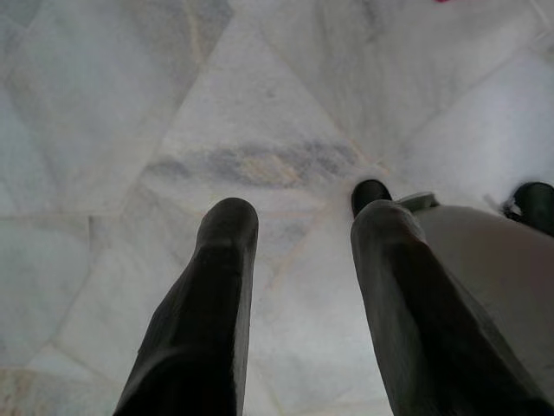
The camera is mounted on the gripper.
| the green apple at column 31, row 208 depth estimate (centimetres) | not found |
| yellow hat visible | false |
| the marble floor at column 104, row 129 distance from viewpoint (centimetres) | 66.7 |
| distance from camera to pixel column 318, row 23 (centimetres) | 60.4 |
